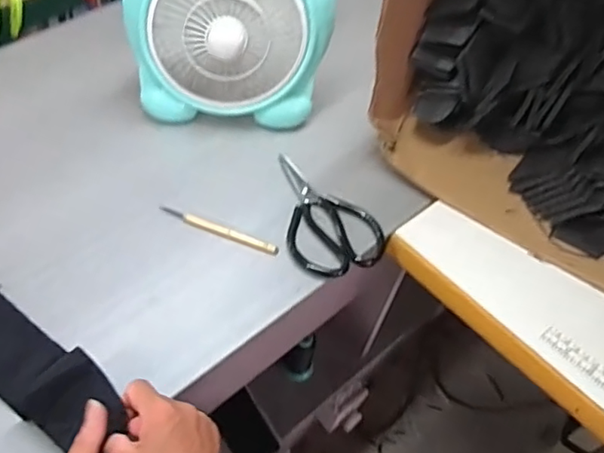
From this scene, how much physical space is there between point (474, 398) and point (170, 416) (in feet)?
3.336

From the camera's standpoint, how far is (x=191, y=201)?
0.660 metres

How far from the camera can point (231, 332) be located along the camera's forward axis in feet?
1.870

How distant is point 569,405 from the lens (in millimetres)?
581

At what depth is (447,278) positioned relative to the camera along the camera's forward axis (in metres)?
0.634

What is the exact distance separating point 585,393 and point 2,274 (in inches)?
23.22

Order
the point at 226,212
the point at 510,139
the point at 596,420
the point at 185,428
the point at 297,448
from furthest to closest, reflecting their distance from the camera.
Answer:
the point at 297,448 > the point at 510,139 > the point at 226,212 > the point at 596,420 > the point at 185,428

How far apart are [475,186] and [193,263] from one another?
346mm

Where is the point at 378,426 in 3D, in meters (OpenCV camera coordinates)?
(0.155, 0.434, 1.266)

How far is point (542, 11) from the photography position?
641 millimetres

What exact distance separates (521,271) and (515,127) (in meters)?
0.175

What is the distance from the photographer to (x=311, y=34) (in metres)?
0.661

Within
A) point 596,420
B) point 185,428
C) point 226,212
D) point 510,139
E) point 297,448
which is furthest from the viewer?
point 297,448

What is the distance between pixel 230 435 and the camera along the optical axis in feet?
3.187

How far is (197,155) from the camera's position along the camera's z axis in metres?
0.704

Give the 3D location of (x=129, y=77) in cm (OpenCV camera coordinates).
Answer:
(-24.5, -21.0, 76.8)

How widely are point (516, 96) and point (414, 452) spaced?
2.750 feet

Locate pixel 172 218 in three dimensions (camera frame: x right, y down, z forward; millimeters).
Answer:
(-152, -9, 638)

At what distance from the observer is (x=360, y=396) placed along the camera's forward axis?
44.28 inches

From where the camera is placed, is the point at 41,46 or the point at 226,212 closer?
the point at 226,212

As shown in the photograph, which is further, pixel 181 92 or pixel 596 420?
pixel 181 92

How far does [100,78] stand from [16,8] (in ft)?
0.819

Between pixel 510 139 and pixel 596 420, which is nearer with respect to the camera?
pixel 596 420
